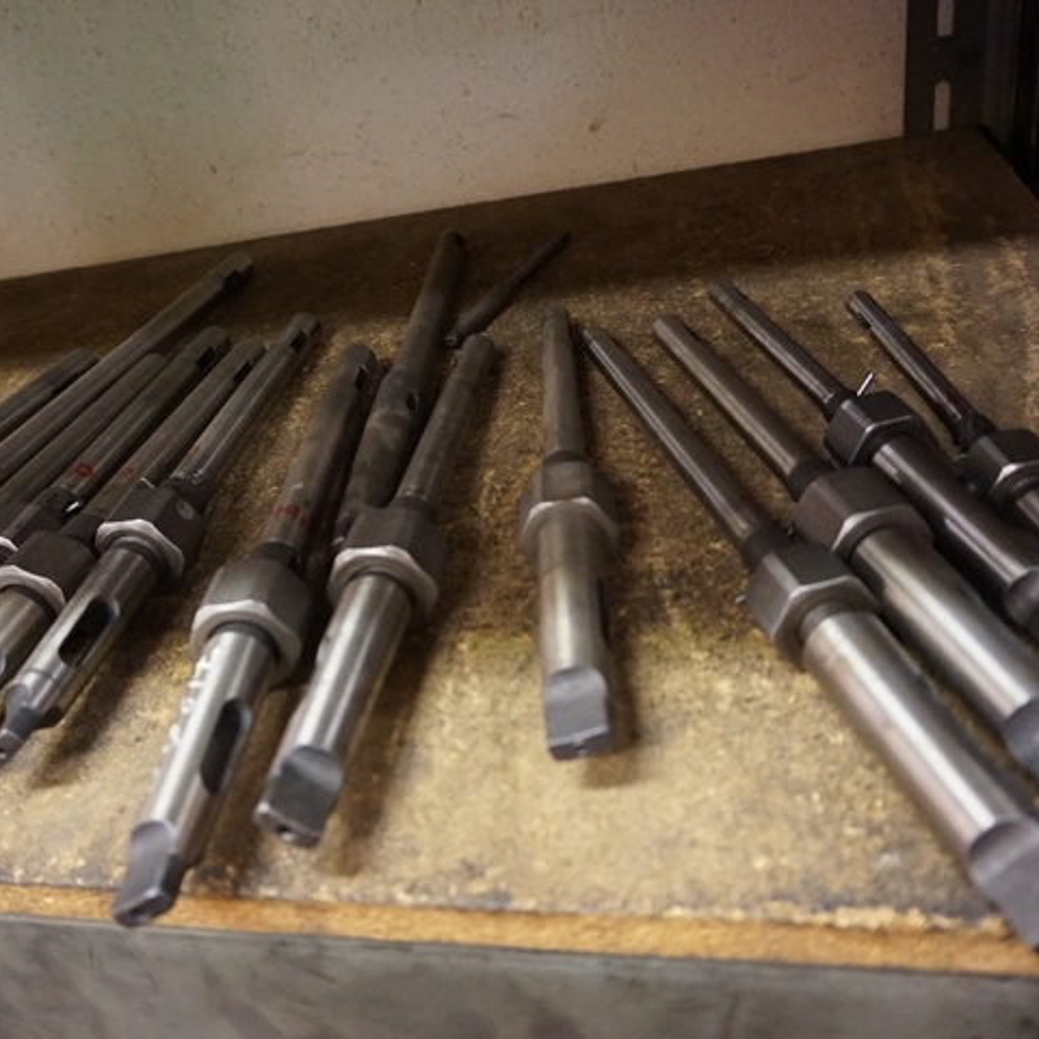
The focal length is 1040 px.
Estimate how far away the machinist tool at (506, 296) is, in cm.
80.9
